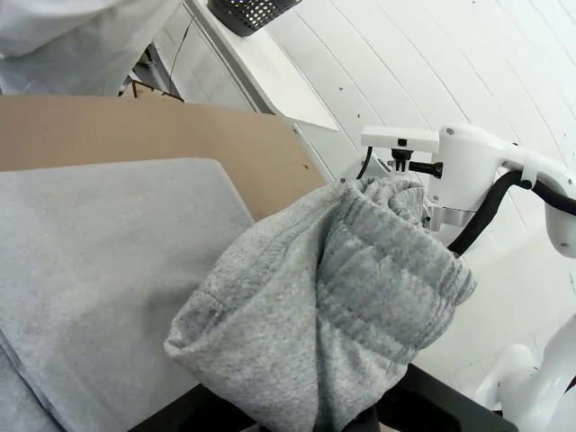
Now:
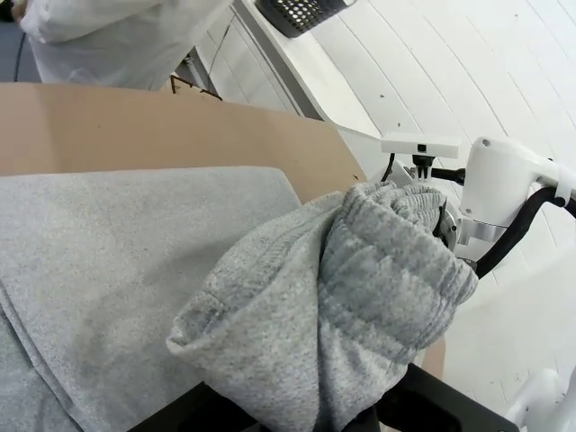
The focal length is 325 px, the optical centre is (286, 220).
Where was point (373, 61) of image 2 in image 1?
[330, 55]
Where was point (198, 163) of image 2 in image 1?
[136, 158]
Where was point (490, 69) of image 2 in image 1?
[448, 57]
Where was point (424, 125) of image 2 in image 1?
[384, 115]
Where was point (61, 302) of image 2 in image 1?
[13, 277]
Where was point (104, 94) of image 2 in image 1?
[52, 102]
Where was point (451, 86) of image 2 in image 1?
[409, 76]
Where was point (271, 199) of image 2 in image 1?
[208, 188]
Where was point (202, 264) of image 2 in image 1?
[137, 245]
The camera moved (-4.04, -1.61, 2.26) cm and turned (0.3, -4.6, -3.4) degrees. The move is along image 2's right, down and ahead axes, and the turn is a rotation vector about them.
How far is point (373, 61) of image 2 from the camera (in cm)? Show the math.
Match in image 1: (330, 55)
Lens distortion: too large to triangulate
Depth: about 150.5 cm
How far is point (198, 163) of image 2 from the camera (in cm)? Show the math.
Match in image 1: (136, 158)
Lens distortion: too large to triangulate
Depth: about 27.5 cm
